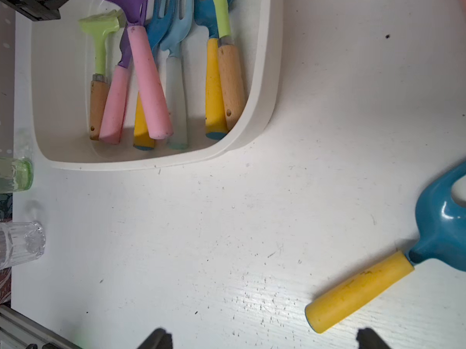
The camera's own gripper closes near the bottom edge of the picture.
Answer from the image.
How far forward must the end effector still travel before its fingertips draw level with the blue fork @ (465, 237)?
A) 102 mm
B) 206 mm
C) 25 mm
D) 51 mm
A)
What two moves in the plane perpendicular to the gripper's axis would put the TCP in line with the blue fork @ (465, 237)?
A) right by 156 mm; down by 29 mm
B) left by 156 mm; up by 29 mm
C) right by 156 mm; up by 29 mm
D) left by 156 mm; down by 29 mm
A)
